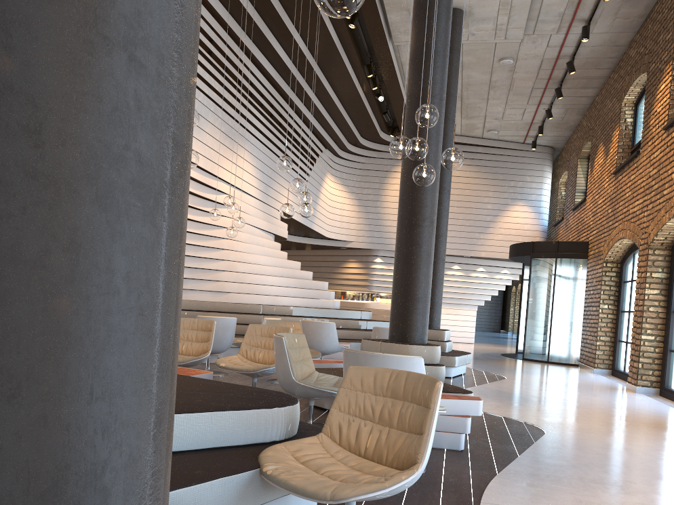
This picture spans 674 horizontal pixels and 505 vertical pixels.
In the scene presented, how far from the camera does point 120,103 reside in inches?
19.3

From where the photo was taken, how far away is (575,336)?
13243mm

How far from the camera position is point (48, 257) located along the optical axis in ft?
1.45

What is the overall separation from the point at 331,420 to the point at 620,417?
200 inches

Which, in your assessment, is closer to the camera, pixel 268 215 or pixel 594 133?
pixel 268 215

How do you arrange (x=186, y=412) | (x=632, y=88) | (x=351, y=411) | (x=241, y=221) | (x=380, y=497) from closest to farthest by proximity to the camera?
1. (x=380, y=497)
2. (x=186, y=412)
3. (x=351, y=411)
4. (x=241, y=221)
5. (x=632, y=88)

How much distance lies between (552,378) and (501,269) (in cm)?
934

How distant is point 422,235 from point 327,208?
38.2ft

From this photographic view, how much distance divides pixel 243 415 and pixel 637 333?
8355 millimetres

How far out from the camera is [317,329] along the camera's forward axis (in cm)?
847

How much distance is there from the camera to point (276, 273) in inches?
438

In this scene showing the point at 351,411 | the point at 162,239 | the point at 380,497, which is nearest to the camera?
the point at 162,239

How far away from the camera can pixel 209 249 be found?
32.5 ft

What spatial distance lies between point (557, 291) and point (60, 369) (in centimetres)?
1408

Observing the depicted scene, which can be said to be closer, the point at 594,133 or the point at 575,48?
the point at 575,48

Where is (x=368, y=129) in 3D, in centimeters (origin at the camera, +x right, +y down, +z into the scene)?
(85, -330, 1667)

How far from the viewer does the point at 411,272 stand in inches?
222

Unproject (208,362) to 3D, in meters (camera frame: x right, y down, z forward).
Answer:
(-1.67, 1.44, 7.65)

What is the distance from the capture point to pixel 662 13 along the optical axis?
967 cm

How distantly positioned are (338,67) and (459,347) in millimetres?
8562

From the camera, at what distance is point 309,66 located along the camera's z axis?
12073 mm

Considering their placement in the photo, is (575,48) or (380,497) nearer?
(380,497)

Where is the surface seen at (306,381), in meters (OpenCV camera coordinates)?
(-0.26, 1.08, 4.92)
